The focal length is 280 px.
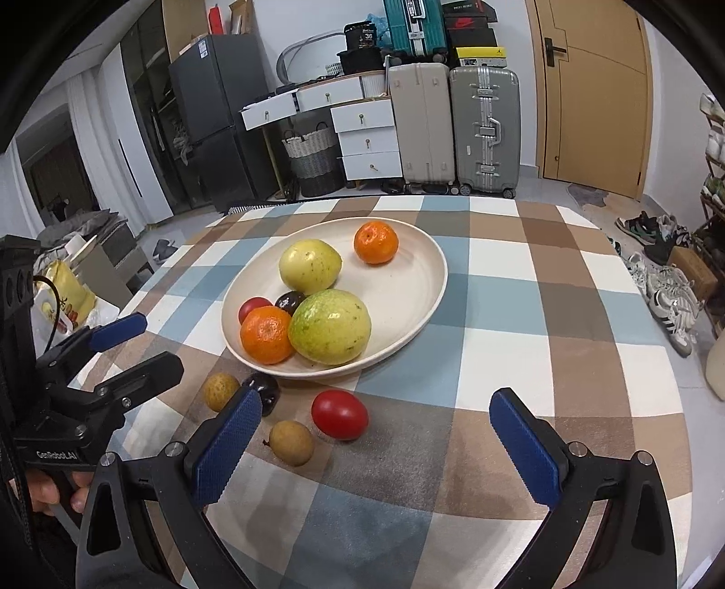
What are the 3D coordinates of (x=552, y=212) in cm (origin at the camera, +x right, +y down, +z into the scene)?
(26.8, -15.5, 34.0)

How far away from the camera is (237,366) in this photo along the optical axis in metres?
0.230

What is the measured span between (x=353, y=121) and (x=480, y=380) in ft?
5.466

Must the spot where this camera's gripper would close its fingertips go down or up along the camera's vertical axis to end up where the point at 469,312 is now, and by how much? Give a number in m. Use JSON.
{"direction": "up", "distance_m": 0.038}

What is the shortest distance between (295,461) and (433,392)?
4.09 inches

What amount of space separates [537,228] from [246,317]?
0.356 meters

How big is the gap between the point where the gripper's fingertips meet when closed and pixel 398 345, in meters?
0.058

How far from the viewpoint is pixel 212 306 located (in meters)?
0.303

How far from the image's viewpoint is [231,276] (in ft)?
1.124

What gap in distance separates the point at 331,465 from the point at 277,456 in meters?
0.036

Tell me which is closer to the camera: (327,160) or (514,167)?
(514,167)

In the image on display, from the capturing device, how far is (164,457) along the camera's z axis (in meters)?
0.058

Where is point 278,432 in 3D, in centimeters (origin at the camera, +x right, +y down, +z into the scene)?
(-6.1, 7.4, 15.5)

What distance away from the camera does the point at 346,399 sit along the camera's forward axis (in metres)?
0.163

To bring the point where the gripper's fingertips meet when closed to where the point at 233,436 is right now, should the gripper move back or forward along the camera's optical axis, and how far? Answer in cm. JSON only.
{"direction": "back", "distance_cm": 4.5}

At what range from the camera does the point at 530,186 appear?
1596 mm

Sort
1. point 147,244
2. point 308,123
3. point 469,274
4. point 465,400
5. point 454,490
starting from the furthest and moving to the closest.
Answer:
point 147,244 → point 308,123 → point 469,274 → point 465,400 → point 454,490

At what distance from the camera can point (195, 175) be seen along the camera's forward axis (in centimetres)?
206.2

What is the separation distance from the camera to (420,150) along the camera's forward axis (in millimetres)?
1418

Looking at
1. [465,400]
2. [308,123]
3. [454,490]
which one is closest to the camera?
[454,490]

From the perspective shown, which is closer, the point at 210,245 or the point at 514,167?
the point at 210,245

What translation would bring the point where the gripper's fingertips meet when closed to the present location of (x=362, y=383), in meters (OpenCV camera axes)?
(-0.011, 0.015, 0.072)

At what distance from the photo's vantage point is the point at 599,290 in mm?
220

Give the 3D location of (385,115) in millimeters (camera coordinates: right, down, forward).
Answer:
(54, -1129, 1293)

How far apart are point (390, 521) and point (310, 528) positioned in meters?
0.050

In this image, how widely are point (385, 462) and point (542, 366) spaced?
134 millimetres

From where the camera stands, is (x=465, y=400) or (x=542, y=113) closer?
(x=465, y=400)
